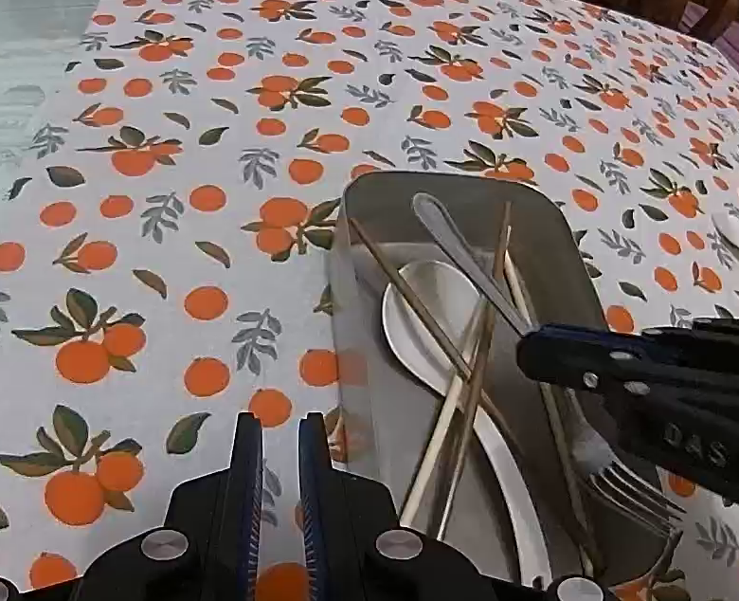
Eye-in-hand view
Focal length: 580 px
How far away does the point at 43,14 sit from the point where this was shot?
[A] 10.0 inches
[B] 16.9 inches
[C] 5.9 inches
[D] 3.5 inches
B
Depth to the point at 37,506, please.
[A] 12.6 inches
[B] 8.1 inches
B
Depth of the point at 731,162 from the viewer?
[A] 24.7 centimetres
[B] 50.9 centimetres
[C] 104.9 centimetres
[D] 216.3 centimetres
B
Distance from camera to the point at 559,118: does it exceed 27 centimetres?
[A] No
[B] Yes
B
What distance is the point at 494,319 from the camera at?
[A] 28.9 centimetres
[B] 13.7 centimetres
A
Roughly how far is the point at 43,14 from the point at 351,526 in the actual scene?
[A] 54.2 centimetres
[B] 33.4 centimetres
A
